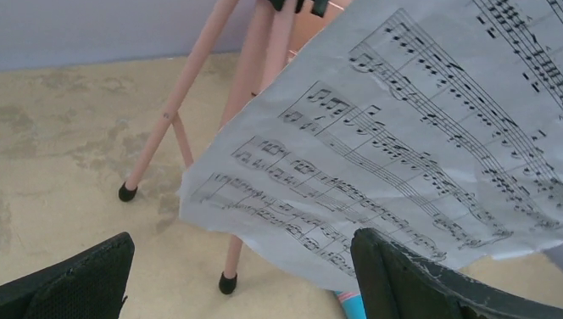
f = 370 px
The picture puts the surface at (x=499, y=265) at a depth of 581 millimetres.
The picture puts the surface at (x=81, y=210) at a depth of 410 millimetres.
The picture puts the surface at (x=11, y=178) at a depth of 408 millimetres.
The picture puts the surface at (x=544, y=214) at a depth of 201 millimetres.
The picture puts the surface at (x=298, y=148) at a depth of 182 millimetres.
